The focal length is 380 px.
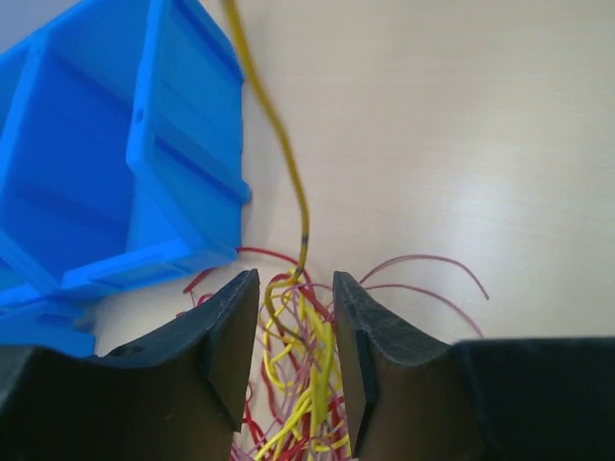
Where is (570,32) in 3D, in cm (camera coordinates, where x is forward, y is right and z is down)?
(24.2, 16.9, -13.2)

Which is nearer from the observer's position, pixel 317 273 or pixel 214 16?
pixel 317 273

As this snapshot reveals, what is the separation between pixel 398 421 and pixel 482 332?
172mm

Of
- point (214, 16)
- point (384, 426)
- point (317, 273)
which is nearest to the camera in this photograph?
point (384, 426)

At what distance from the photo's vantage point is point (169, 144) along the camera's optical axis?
23.0cm

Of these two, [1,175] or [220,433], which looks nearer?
[220,433]

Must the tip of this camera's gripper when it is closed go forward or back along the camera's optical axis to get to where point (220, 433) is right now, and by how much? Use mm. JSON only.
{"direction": "back", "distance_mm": 62}

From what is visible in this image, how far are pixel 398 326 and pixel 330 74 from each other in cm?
28.0

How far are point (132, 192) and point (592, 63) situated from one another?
38.3 cm

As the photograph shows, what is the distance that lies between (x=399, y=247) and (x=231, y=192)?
0.133 m

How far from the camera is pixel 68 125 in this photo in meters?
0.325

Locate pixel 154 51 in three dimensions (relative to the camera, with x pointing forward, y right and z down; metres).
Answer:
(0.239, -0.100, -0.118)

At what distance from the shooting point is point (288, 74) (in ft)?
1.120

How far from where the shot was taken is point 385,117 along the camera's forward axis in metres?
0.280

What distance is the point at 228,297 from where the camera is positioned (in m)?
0.111

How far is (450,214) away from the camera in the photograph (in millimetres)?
235

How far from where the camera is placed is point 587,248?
19.7 cm

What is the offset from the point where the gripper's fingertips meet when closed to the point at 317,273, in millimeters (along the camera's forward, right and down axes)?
(111, 11, 10)

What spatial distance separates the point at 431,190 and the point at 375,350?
19.3 centimetres

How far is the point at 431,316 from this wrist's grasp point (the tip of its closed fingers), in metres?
0.108

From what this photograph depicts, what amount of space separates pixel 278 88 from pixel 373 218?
165mm

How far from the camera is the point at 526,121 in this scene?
23.4 centimetres

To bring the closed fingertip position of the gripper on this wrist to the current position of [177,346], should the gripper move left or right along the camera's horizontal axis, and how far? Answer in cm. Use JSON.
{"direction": "left", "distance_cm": 2.0}

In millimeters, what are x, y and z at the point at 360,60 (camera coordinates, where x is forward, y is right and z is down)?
(310, 42, -146)

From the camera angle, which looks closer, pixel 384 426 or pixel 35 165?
pixel 384 426

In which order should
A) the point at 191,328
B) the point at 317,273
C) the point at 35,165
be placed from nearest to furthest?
the point at 191,328, the point at 317,273, the point at 35,165

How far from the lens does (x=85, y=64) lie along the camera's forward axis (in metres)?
0.349
